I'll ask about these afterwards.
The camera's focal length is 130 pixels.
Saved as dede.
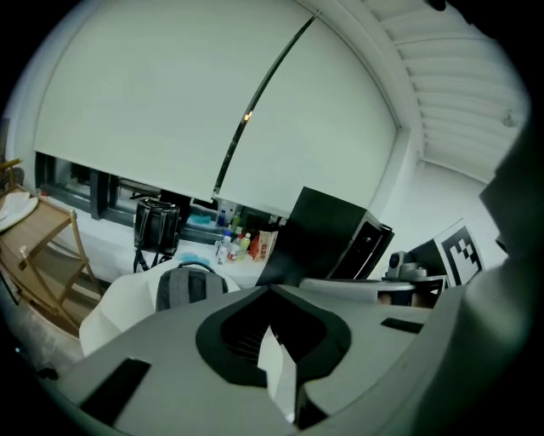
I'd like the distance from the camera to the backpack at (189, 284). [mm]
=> Roughly 373mm.
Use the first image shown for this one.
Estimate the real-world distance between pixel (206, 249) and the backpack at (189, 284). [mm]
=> Roughly 492mm.
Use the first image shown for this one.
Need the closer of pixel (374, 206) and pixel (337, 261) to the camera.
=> Pixel (337, 261).
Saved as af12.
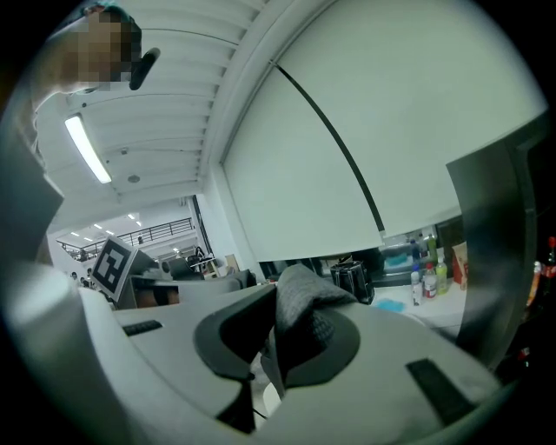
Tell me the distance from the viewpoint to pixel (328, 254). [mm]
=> Roughly 949mm.
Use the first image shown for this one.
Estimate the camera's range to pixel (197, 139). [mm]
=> Roughly 541mm.
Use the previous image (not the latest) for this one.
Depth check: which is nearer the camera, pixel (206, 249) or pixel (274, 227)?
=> Pixel (206, 249).
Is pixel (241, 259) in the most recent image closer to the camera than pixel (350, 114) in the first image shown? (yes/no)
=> No.
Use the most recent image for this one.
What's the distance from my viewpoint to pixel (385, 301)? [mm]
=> Roughly 602mm.
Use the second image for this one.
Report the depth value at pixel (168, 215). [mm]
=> Roughly 5707mm.
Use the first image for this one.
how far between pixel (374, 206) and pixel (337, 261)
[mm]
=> Roughly 1516mm.
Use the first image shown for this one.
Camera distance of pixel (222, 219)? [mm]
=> Roughly 1155mm.
